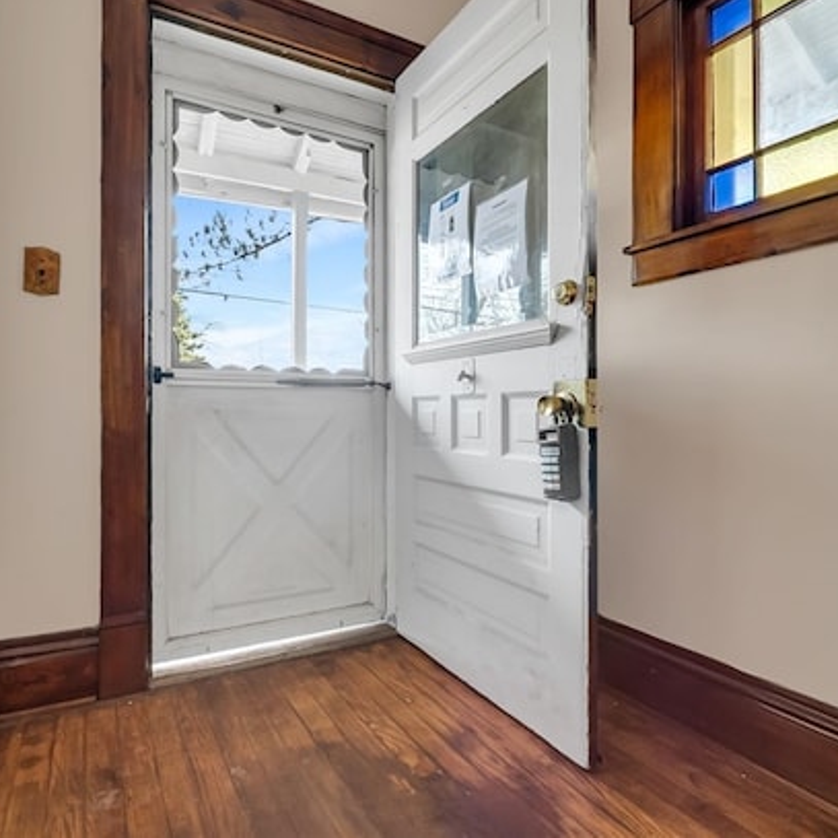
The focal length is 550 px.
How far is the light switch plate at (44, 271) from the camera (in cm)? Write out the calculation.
Endpoints: (42, 246), (42, 296)
Actual span ≈ 13.6 cm
Apparent span = 296 - 246 = 50 px
Depth = focal length · actual span / apparent span = 550 · 13.6 / 50 = 149.6 cm
